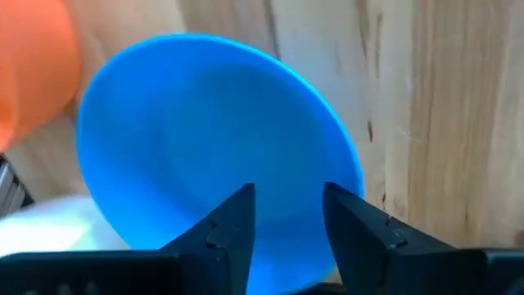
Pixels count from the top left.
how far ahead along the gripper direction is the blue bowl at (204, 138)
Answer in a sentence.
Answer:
Depth-wise, along the approach, the blue bowl at (204, 138) lies in front of the fingers by 3.8 cm.
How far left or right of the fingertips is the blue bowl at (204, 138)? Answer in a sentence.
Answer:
The horizontal offset in the image from the tool tip to the blue bowl at (204, 138) is 4.4 cm left.
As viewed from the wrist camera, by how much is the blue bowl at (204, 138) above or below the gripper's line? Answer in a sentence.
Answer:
The gripper's vertical error to the blue bowl at (204, 138), expressed in its own frame, is 1.1 cm up.
